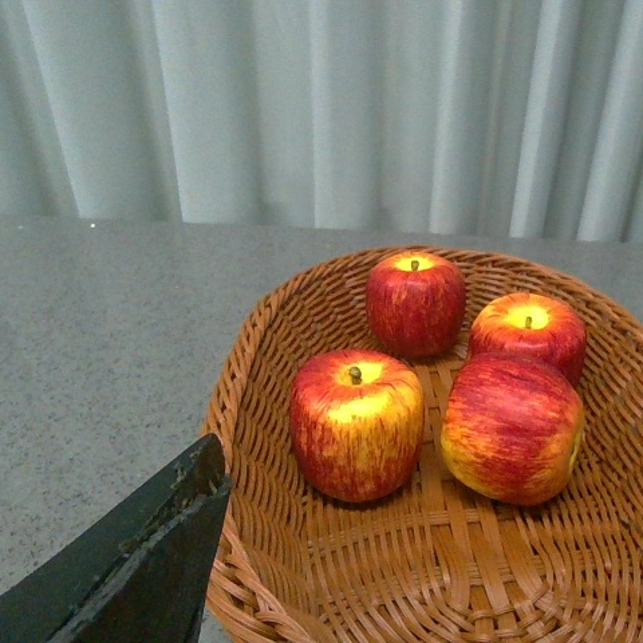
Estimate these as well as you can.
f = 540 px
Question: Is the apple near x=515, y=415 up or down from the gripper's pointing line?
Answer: It's down in the gripper's frame.

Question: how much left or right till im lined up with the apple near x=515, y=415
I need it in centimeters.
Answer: About 4.6 cm right.

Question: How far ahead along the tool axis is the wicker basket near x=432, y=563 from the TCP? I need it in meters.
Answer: It's 0.077 m.

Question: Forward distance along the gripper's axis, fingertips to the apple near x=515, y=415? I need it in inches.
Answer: I'd say 4.3 in.

